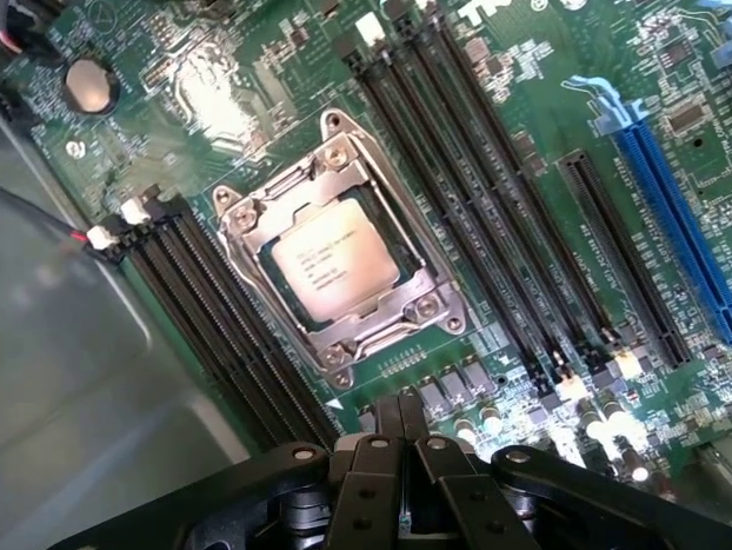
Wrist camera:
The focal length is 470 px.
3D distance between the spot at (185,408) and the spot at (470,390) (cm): 12.9
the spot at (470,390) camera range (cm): 20.0
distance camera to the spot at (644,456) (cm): 19.5
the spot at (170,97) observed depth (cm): 19.0
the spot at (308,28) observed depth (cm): 17.6
